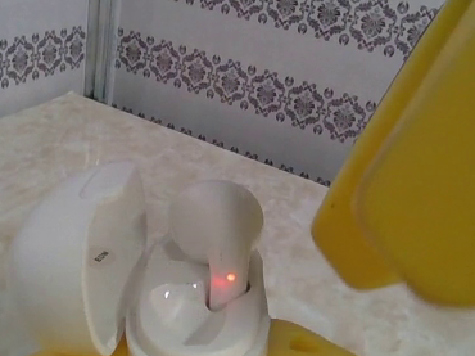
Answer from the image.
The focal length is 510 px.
If I stand where the camera is, which way do I move my hand to go from the small white plastic earbud near (217,219) to the lid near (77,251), left or right?
Answer: left
If the small white plastic earbud near (217,219) and the lid exchange spots in this image, where does the small white plastic earbud near (217,219) sit relative to the lid, right or left?
Answer: left
